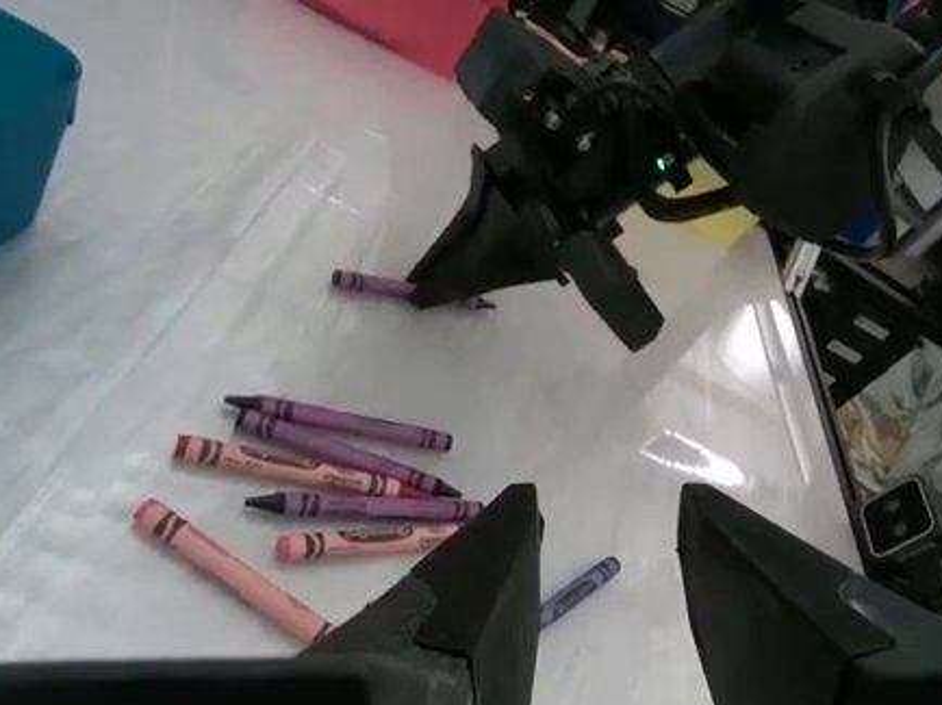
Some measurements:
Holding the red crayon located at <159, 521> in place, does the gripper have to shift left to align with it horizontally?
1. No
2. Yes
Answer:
2. Yes
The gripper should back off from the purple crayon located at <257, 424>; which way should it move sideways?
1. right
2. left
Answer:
1. right
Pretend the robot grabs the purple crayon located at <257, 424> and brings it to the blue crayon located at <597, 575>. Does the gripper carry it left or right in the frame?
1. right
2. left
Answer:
1. right
